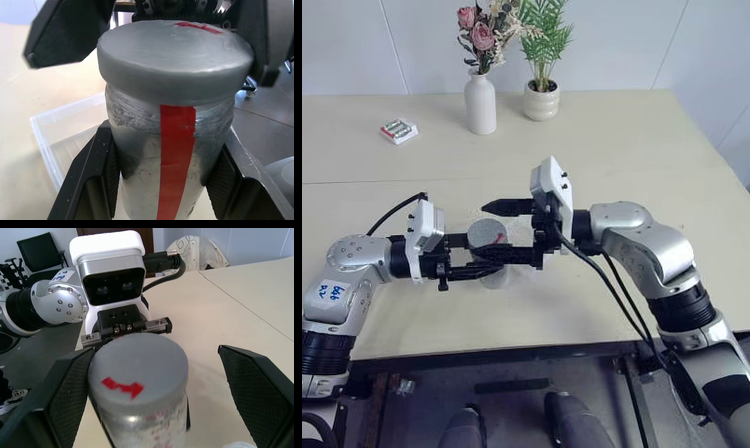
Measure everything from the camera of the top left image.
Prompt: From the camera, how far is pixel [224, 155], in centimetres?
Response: About 6.4 cm.

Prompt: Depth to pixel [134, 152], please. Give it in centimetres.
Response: About 6.2 cm.

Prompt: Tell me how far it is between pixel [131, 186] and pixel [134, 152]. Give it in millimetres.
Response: The distance is about 23 mm.

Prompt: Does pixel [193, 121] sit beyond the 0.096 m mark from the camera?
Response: No

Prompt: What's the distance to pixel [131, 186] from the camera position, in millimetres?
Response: I'd say 77 mm.

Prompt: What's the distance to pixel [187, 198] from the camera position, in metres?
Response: Close to 0.075 m.

